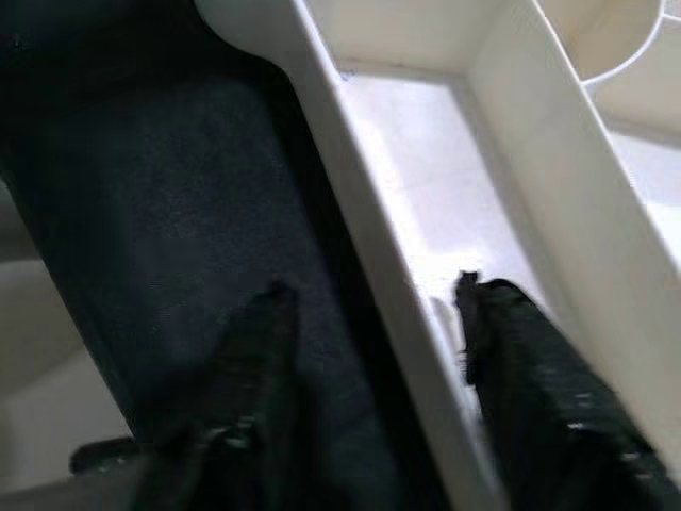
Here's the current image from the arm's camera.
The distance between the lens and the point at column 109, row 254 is 12.1 cm.
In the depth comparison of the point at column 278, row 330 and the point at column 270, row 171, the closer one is the point at column 278, row 330.
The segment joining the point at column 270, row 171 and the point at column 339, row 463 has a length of 8.6 cm.
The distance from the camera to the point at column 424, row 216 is 15.6 cm.
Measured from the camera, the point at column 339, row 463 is 11.6 cm away.
